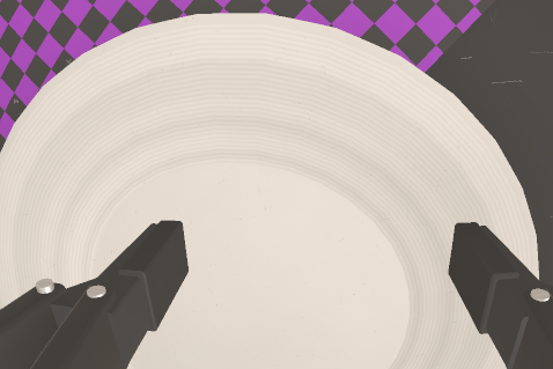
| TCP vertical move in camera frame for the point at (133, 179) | Up |
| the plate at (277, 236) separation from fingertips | 40 mm |
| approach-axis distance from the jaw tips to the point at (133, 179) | 33 mm |
